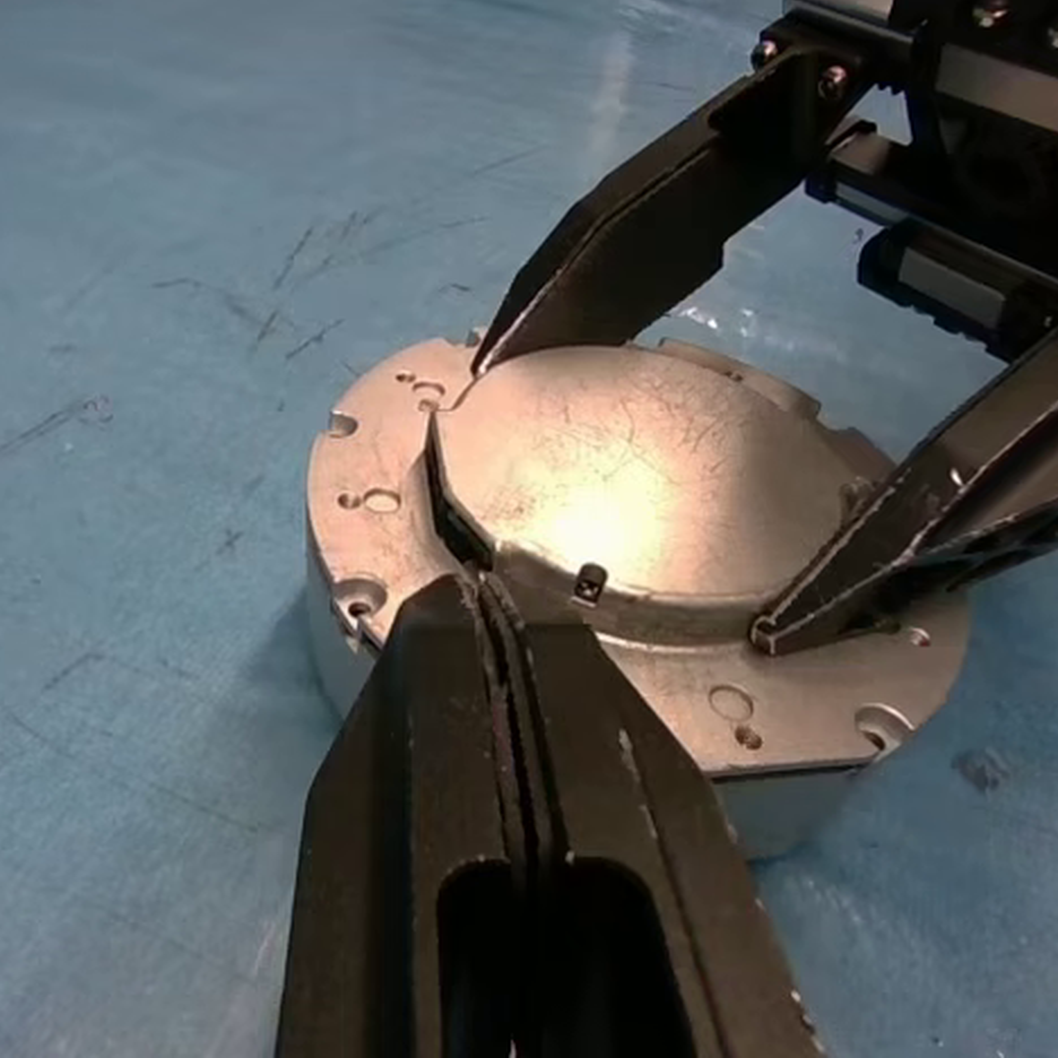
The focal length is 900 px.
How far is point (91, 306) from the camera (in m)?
0.22
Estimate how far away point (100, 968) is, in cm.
11.1
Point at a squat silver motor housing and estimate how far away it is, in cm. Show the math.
Location: (656, 487)
Edge pixels: (313, 457), (953, 681)
Span in pixels = √((953 − 313)² + (681 − 457)²) = 678 px
Physical span ≈ 9.2 cm
Distance from the camera = focal length × physical span ÷ span in pixels = 900 × 9.2 ÷ 678 = 12.2 cm
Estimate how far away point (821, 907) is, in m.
0.12
